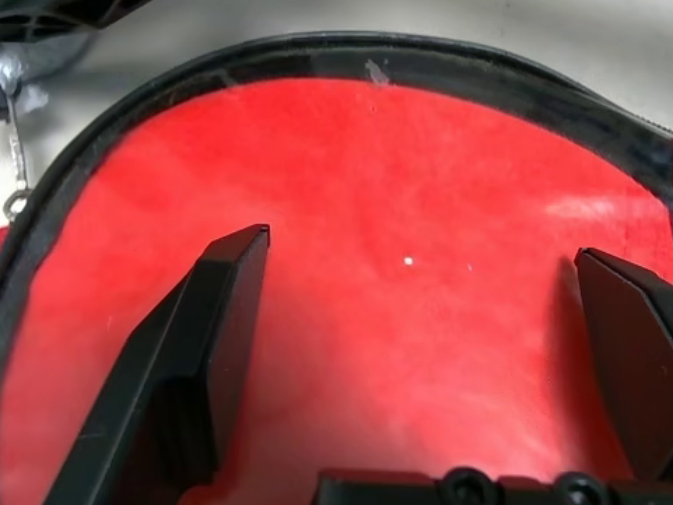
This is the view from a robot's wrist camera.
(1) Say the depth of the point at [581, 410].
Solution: The camera is 12.8 centimeters from the point at [581, 410].
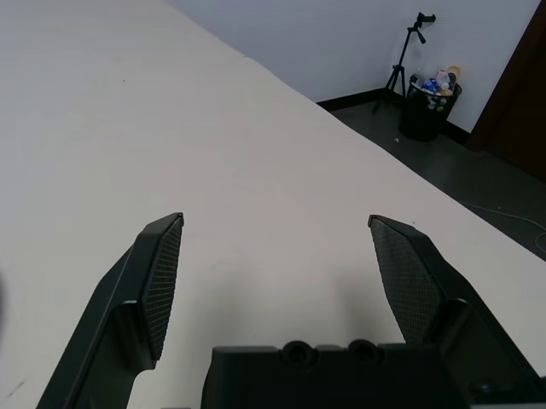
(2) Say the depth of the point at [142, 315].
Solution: The camera is 8.5 centimeters from the point at [142, 315].
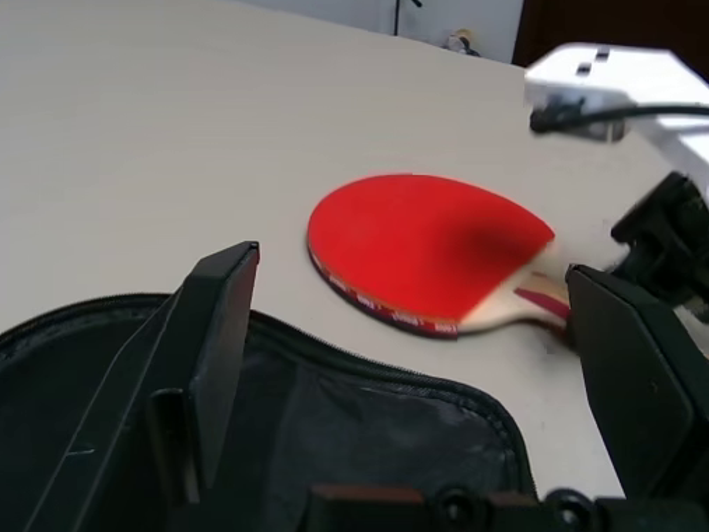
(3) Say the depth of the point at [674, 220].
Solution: The camera is 25.8 centimeters from the point at [674, 220].
